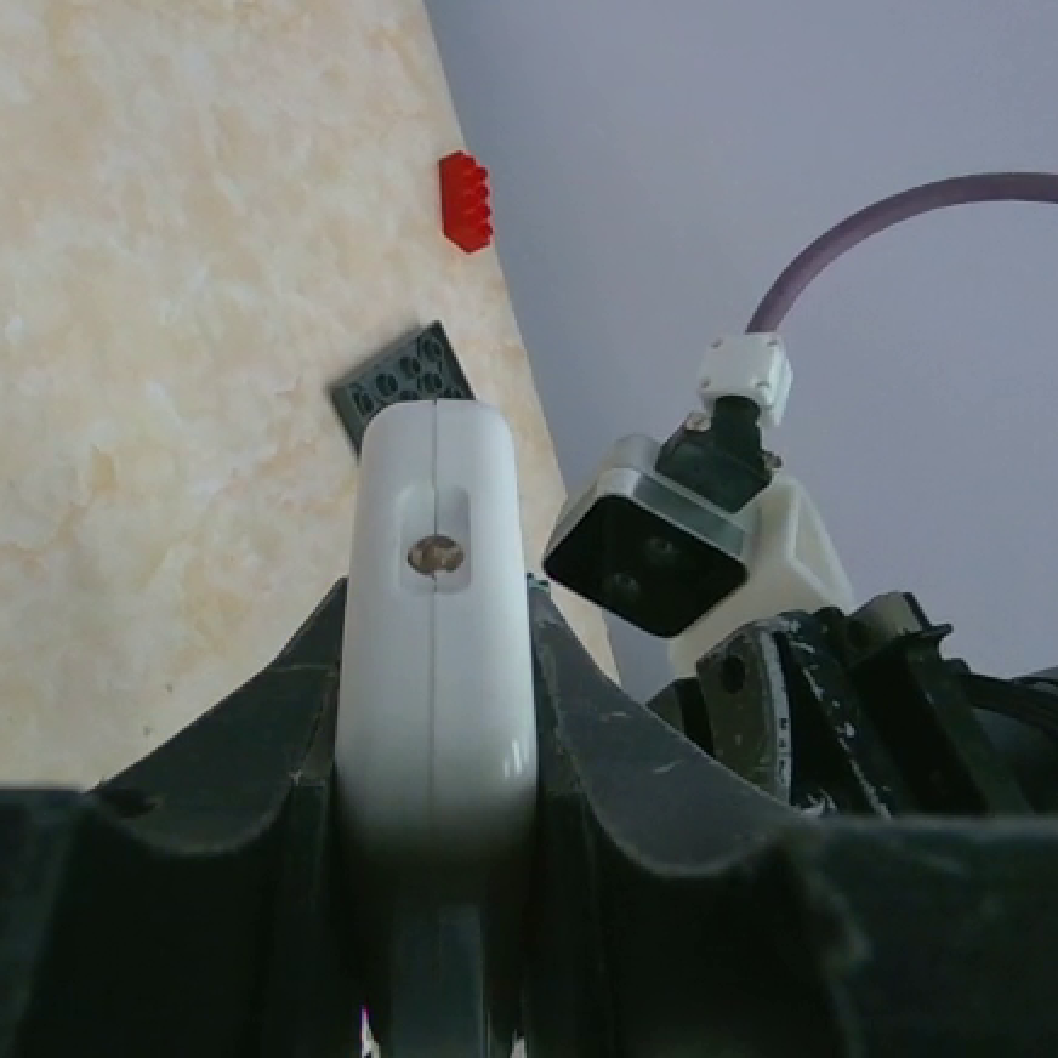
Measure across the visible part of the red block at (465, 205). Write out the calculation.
Physical span ≈ 7.2 cm
Opposite edges: (462, 151), (469, 250)
Apparent span = sqrt((469 - 462)^2 + (250 - 151)^2) = 99 px
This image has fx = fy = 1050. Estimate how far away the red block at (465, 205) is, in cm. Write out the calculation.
Depth = focal length * physical span / apparent span = 1050 * 7.2 / 99 = 76.4 cm
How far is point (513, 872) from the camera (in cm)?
8.5
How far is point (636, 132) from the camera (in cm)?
79.3
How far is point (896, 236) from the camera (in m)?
0.712
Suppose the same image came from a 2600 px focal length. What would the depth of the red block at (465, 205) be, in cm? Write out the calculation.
Depth = focal length * physical span / apparent span = 2600 * 7.2 / 99 = 189.1 cm
